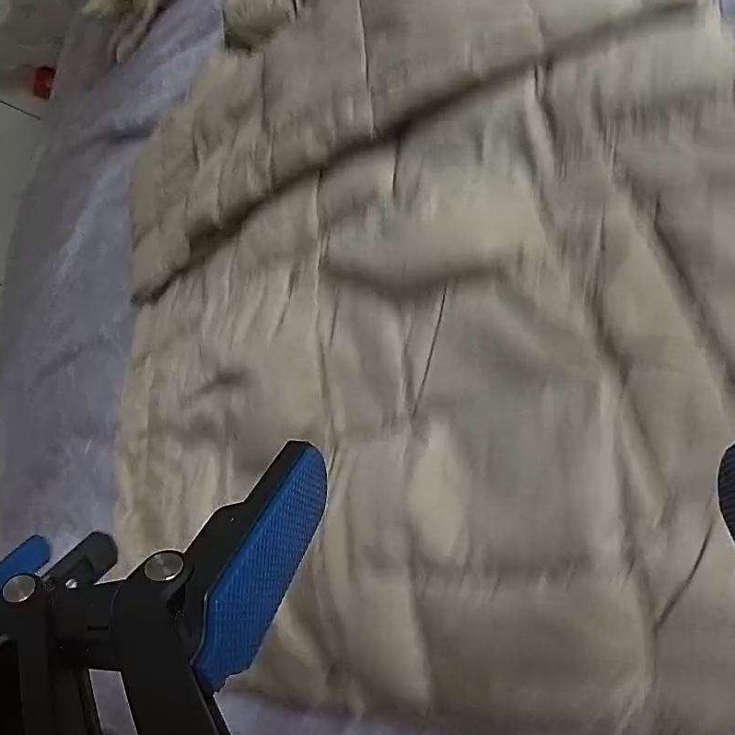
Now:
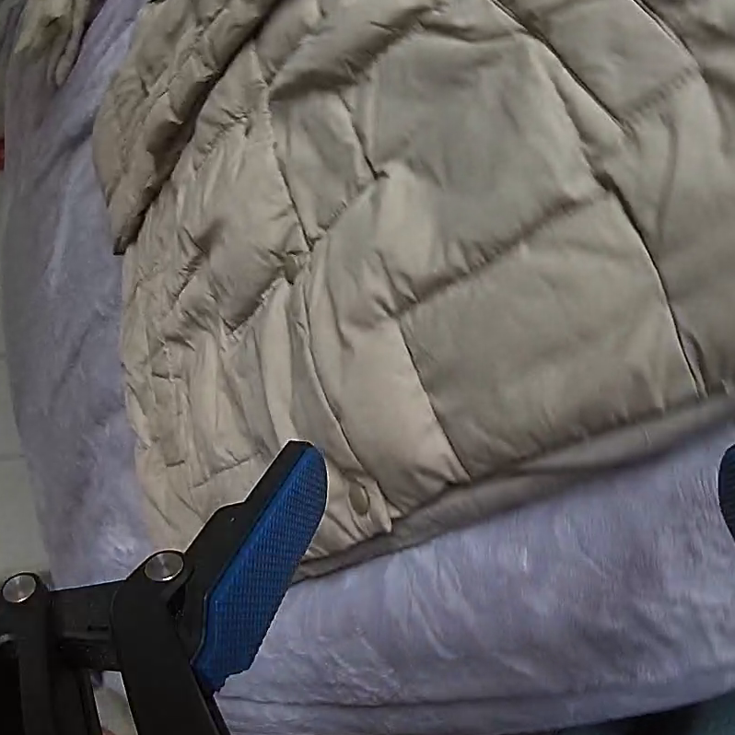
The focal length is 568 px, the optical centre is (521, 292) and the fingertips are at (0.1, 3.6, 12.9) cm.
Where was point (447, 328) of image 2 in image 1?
[454, 616]
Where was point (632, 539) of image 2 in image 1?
out of view
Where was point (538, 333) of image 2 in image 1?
[536, 653]
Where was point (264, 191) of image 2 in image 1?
[299, 369]
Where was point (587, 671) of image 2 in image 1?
out of view
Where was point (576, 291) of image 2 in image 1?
[577, 640]
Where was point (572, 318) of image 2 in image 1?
[568, 656]
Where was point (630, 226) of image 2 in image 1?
[640, 610]
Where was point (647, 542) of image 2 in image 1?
out of view
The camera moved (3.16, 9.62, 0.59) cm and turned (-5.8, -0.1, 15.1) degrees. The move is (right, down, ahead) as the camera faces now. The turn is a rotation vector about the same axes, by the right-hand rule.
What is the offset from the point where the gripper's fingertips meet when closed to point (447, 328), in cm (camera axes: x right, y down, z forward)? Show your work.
Match in image 1: (454, 616)
Lens distortion: too large to triangulate
Estimated depth ≈ 20.4 cm
Right of the camera = (x − centre x) × depth ÷ focal length = (447 − 521) × 20.4 ÷ 568 = -2.7 cm
Down from the camera = (y − centre y) × depth ÷ focal length = (328 − 292) × 20.4 ÷ 568 = 1.3 cm
From the fingertips = (right, down, depth) − fingertips = (-2.7, 1.3, 20.4) − (0.1, 3.6, 12.9) = (-2.8, -2.3, 7.5) cm
Is that point where the fingertips would close? no
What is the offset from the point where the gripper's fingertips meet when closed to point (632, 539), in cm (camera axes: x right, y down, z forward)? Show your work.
Match in image 1: out of view, so can't triangulate
Estimated depth ≈ 17.9 cm
Right of the camera ≈ 3.8 cm
Down from the camera ≈ 8.5 cm
From the fingertips = (right, down, depth) − fingertips = (3.8, 8.5, 17.9) − (0.1, 3.6, 12.9) = (3.7, 4.9, 5.0) cm
Is that point where the fingertips would close? no
